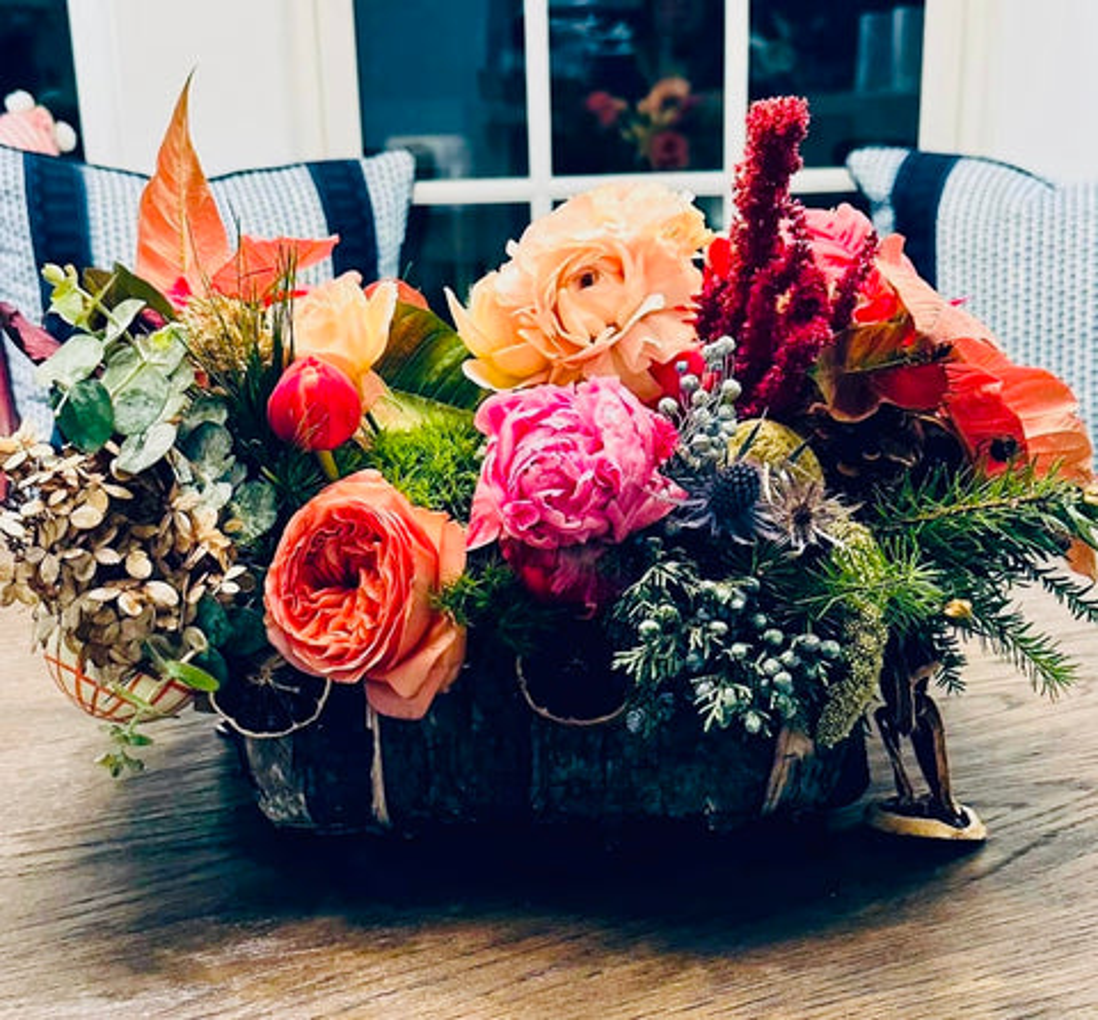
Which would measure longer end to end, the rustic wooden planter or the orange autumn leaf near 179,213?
The rustic wooden planter
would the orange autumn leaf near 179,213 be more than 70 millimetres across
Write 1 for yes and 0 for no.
0
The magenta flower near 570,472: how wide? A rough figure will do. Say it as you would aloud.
Ninety-five millimetres
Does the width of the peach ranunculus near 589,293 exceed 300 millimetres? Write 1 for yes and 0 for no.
0
